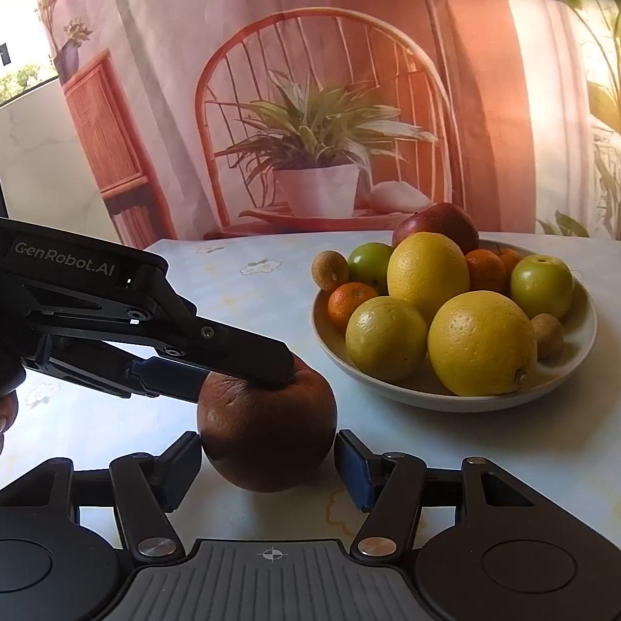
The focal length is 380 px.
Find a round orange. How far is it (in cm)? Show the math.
Location: (350, 294)
Edge pixels: (330, 320), (364, 283)
Apparent size = √((364 − 330)² + (320 − 283)²) = 50 px
Actual size ≈ 3.4 cm
Depth = focal length × actual size / apparent size = 380 × 3.4 / 50 = 25.8 cm
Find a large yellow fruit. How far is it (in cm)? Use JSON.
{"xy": [481, 340], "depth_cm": 14.5}
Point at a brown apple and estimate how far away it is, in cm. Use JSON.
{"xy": [448, 220], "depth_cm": 23.8}
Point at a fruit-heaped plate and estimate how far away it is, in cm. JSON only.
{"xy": [575, 328], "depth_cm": 17.4}
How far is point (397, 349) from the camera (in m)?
0.180
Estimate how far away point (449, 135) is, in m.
0.390
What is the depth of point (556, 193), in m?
0.364
